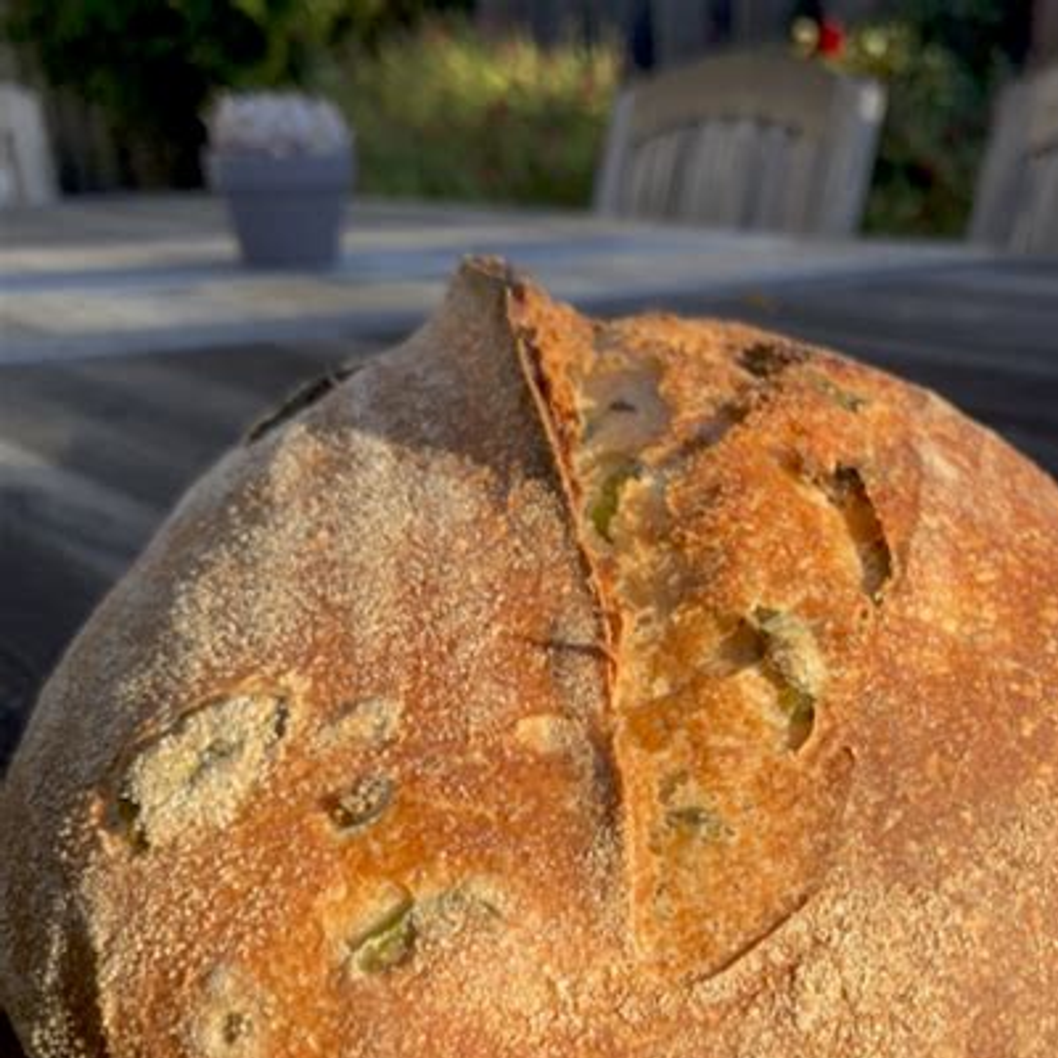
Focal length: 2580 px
How much more remote from the camera is the grey flower pot at pixel column 284, row 204 than the spot at column 107, row 884?
101.7 cm.
Depth estimate for the spot at column 474, row 876, please.
106.1 cm.
Is the camera more than 200 cm away from the spot at column 498, row 559? Reply YES or NO.
NO.
What's the depth of the spot at column 683, row 485 in this frame?
113.6 cm.
